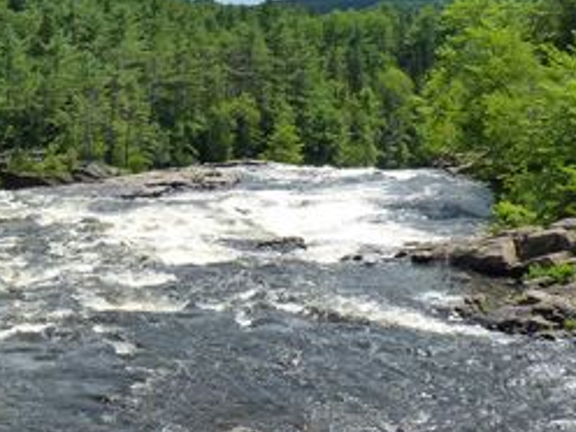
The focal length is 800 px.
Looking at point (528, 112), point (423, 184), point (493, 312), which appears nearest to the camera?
point (493, 312)

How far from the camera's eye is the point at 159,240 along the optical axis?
37.6m

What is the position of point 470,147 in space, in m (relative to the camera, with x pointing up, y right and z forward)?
(5.53, 13.62, 65.73)

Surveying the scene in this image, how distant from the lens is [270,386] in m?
20.1

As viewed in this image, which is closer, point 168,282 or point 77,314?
point 77,314

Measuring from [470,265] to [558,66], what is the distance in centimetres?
2407

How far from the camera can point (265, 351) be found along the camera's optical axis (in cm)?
2267

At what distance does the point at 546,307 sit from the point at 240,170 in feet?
166

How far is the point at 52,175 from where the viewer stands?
2679 inches

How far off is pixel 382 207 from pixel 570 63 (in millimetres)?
13954

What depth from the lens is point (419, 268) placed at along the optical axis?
34.0 meters

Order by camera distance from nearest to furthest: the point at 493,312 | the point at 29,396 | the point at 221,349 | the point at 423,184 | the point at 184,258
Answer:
the point at 29,396
the point at 221,349
the point at 493,312
the point at 184,258
the point at 423,184

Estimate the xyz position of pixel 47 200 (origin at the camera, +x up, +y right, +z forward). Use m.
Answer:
(0.89, -15.96, 52.00)

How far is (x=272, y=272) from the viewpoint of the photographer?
3201cm

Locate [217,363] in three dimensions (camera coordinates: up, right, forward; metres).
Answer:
(-3.76, -1.93, 21.50)

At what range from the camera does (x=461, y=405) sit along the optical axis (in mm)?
19711

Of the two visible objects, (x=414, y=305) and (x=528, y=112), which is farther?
(x=528, y=112)

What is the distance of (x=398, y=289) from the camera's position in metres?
30.4

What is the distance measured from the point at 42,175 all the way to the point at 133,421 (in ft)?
175

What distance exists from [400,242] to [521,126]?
11726 mm

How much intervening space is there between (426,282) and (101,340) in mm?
13483

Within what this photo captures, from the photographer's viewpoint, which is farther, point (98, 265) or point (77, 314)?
point (98, 265)

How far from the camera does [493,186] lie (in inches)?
2464
